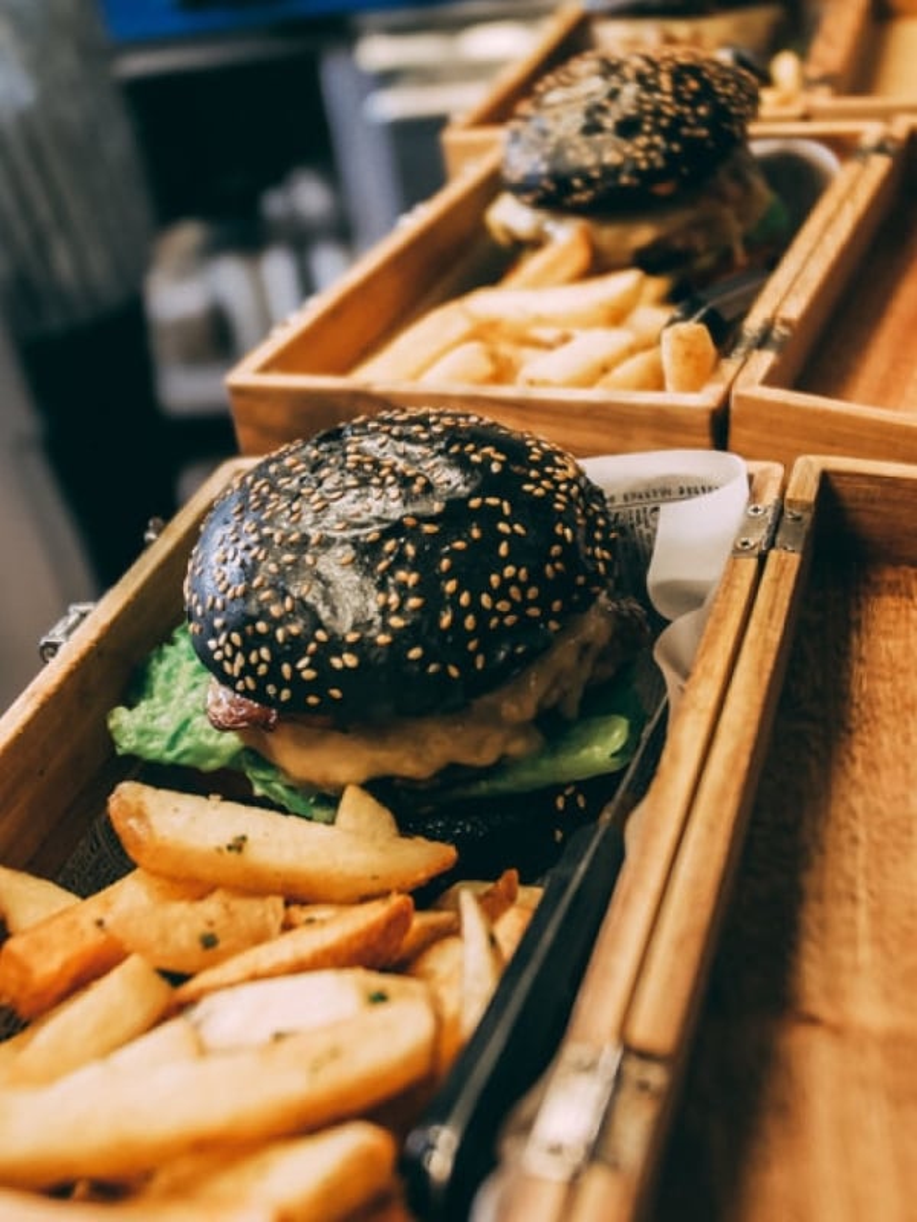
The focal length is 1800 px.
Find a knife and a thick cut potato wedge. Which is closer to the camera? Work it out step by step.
Knife: at (722, 303), depth ~ 57.3 cm
Thick cut potato wedge: at (265, 848), depth ~ 41.5 cm
Depths: 41.5 < 57.3
Answer: thick cut potato wedge
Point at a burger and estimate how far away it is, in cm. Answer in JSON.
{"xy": [404, 634], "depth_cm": 42.4}
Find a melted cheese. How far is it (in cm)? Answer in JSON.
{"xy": [445, 730], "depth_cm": 44.4}
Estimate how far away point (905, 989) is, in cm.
38.2
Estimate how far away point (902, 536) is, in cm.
47.8
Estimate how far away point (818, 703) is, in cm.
44.8
